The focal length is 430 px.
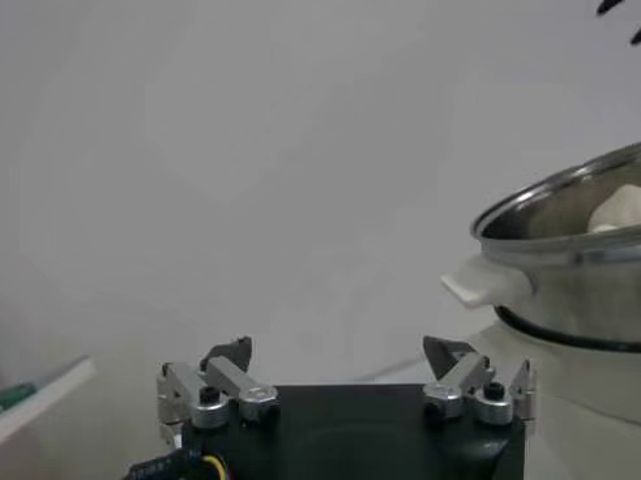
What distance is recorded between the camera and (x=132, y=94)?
0.646 m

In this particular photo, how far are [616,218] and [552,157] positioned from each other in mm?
282

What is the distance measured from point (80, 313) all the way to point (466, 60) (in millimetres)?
712

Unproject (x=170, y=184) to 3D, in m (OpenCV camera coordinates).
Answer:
(-0.231, -0.085, 0.658)

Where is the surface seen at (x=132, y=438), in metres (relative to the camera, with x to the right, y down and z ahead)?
(-0.316, 0.334, 0.709)

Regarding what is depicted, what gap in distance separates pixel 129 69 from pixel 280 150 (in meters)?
0.258

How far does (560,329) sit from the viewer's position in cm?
28.4

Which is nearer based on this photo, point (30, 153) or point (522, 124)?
point (522, 124)

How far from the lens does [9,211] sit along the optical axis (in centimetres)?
67.7

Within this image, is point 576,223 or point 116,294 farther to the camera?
point 116,294

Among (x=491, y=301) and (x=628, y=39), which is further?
(x=628, y=39)

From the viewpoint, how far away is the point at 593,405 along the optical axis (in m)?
0.289

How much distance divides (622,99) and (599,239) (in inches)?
19.72

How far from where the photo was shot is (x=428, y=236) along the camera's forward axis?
0.646 meters

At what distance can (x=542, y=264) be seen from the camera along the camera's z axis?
0.271 metres

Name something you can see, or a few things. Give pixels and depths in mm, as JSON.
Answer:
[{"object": "steamer", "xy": [625, 282], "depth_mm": 232}]

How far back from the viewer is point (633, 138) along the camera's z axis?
2.001 feet

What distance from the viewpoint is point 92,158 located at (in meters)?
0.660
